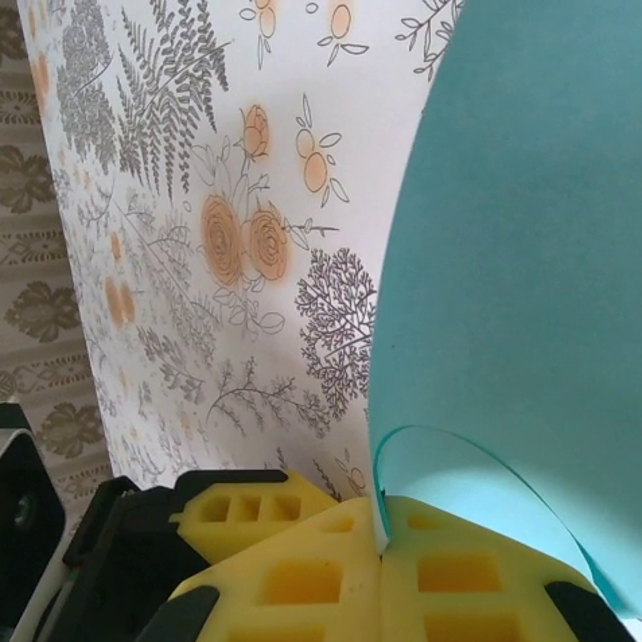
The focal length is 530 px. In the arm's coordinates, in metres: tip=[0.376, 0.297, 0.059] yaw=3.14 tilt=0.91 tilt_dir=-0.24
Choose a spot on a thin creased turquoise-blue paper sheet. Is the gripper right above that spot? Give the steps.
Thin creased turquoise-blue paper sheet: pixel (590, 299)
Going straight down, the gripper lands at: (503, 459)
Gap right in the image ~ 0.015 m
Gap up in the image ~ 0.037 m
Image right, in the arm's axes = (cos(yaw), sin(yaw)) = (cos(3.14), sin(3.14)) = (-1.000, 0.002)
Image up, in the arm's axes = (-sin(yaw), cos(yaw)) = (-0.002, -1.000)
Move = gap right * image right + gap up * image up = 0.015 * (-1.000, 0.002) + 0.037 * (-0.002, -1.000) = (-0.015, -0.037) m
Goal = tip + move = (0.376, 0.297) + (-0.015, -0.037) = (0.361, 0.260) m
Distance to move = sqrt((-0.015)**2 + (-0.037)**2) = 0.040 m
Lined up (within 0.02 m)? 0.040 >= 0.02, so no
